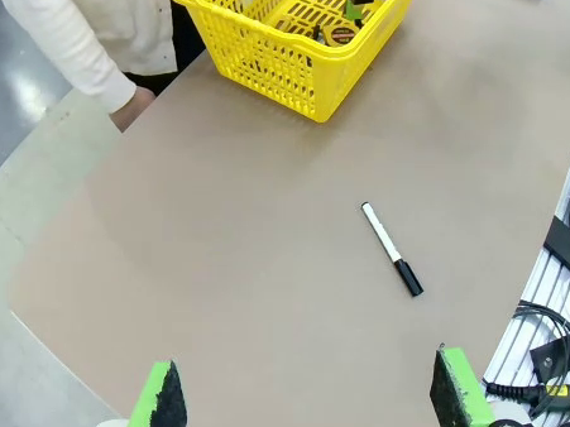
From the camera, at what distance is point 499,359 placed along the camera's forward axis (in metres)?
0.642

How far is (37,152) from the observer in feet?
5.559

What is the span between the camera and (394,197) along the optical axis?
598 mm

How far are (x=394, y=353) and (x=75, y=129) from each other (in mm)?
1651

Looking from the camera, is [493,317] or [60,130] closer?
[493,317]

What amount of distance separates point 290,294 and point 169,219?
0.188 meters

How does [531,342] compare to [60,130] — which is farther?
[60,130]

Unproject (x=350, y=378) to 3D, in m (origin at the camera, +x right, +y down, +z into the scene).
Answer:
(0.077, 0.192, 0.506)

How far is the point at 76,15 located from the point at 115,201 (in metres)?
0.289

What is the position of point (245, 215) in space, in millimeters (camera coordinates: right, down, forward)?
(-51, 2, 592)

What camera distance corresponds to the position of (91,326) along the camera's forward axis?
0.535 m

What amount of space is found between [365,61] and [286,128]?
15.1 cm

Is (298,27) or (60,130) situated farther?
(60,130)

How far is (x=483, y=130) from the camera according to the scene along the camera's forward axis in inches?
25.25

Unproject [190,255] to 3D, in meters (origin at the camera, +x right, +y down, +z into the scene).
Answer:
(-0.121, 0.054, 0.571)

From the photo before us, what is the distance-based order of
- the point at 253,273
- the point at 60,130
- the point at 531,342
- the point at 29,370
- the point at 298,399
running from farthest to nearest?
the point at 60,130 → the point at 29,370 → the point at 531,342 → the point at 253,273 → the point at 298,399

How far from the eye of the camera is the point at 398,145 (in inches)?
24.80

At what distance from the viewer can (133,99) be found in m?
0.732

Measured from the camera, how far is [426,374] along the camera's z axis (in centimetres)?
50.4

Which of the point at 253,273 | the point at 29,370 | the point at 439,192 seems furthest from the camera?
the point at 29,370

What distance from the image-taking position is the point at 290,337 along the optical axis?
1.731 ft

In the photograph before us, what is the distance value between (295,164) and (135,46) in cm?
38.7

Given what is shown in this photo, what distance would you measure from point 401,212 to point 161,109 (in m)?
0.381
